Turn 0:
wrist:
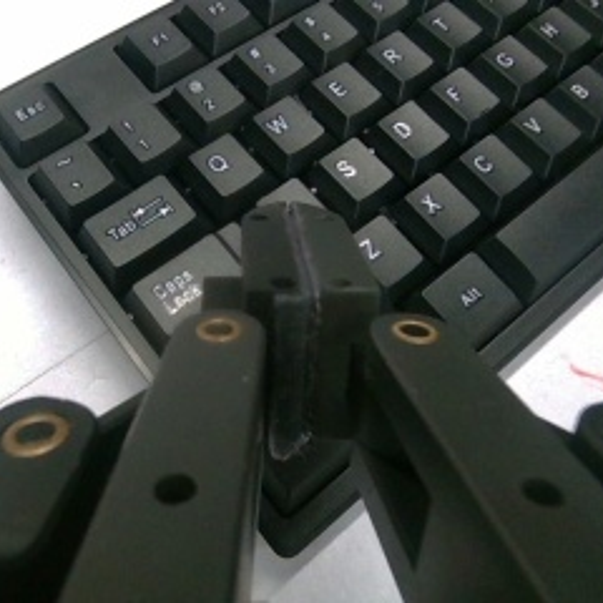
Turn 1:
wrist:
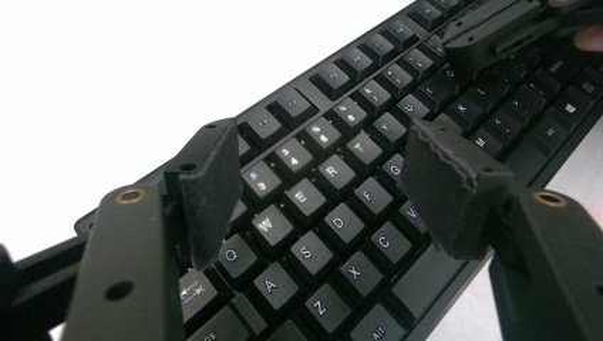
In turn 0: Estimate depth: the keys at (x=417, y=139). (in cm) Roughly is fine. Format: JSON {"result_cm": 13}
